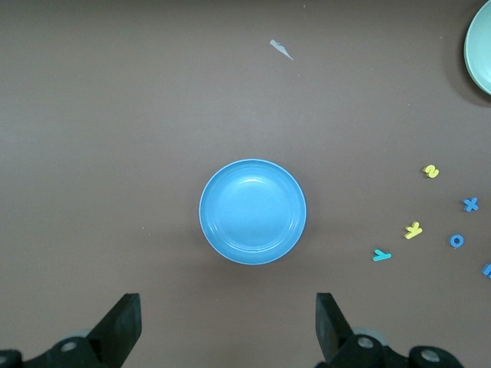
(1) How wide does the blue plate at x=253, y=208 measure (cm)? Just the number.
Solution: 19.5
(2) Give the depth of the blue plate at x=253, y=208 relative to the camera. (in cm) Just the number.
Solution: 56.5
